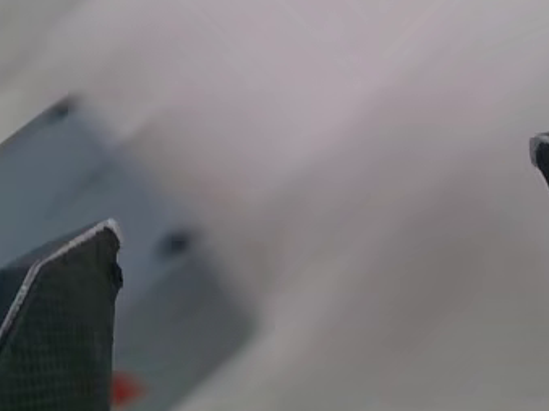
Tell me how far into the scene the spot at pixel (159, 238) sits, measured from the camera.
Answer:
15.9 centimetres
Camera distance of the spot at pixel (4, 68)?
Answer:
22.5 centimetres
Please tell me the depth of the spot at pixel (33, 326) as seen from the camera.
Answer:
7.5 centimetres
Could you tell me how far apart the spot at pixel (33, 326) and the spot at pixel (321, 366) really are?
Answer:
9.5 centimetres
